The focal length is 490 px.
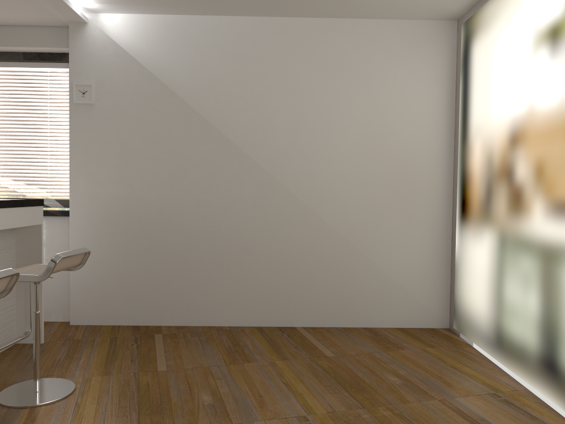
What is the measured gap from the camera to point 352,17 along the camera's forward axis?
170 inches

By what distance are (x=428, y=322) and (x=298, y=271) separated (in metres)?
1.26

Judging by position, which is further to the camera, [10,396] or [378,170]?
[378,170]

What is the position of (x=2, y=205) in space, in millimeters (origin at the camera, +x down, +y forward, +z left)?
(-46, 3239, 1854)

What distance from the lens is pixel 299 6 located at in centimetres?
405

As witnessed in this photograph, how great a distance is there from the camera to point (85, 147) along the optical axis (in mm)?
4319

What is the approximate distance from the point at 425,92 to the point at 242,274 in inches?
90.6

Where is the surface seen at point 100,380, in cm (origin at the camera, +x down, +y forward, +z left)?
(107, 312, 116)

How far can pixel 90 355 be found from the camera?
357 centimetres

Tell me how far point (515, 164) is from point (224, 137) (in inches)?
92.8

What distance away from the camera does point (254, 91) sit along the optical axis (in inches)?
170

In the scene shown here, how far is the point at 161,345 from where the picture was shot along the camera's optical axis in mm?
3839

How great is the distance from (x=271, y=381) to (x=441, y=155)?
8.23ft

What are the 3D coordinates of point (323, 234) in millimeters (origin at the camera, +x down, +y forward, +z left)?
(205, 4386, -364)

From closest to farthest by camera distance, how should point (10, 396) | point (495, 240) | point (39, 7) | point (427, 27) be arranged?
point (10, 396) < point (495, 240) < point (39, 7) < point (427, 27)

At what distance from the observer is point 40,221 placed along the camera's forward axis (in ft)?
12.4

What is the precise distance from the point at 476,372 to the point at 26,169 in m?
4.23

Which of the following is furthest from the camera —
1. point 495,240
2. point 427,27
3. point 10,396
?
point 427,27

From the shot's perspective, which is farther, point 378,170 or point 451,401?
point 378,170

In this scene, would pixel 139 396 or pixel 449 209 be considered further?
pixel 449 209

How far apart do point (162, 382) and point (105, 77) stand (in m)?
2.69

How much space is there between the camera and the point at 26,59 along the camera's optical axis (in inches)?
179

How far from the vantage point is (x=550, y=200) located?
2.81 meters
